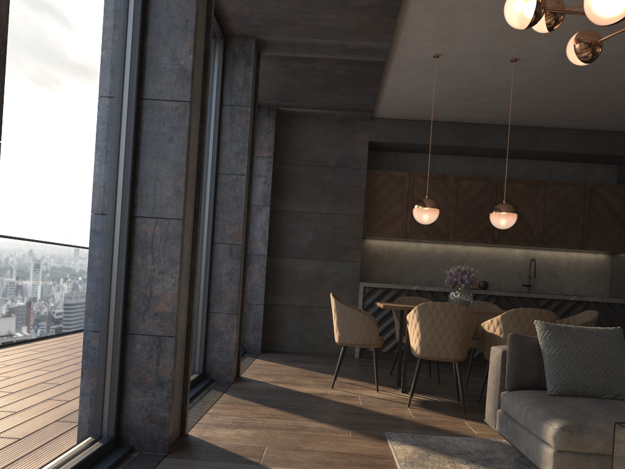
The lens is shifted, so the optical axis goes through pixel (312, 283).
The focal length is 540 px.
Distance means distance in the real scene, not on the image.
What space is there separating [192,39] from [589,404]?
2.79m

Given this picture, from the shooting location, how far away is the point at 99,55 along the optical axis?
235 cm

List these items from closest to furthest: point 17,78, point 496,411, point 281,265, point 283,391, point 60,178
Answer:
point 17,78 → point 60,178 → point 496,411 → point 283,391 → point 281,265

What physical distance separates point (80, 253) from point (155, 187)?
2.01 ft

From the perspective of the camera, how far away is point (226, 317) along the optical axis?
467cm

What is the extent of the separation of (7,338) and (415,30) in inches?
157

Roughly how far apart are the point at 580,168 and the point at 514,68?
2810mm

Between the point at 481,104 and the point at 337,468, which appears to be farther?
the point at 481,104

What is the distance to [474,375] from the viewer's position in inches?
237

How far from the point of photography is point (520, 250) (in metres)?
7.30

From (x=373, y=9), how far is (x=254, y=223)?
3.07m

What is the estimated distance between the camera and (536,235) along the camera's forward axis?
6943mm

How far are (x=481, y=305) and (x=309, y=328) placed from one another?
2223 mm

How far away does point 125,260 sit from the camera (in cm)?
270

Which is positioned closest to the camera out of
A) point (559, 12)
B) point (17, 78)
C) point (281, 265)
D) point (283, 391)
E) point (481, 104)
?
point (17, 78)

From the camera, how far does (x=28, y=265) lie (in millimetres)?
1899

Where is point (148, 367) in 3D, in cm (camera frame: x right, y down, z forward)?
(-84, 43, 276)

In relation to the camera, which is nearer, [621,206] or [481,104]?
[481,104]

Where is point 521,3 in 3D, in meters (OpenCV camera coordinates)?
(0.98, -1.31, 2.52)

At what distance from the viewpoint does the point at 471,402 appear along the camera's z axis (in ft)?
14.8

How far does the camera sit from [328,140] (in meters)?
6.88

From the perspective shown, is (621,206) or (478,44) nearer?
(478,44)

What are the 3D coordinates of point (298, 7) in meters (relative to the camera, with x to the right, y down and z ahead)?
(-0.10, -2.11, 4.11)
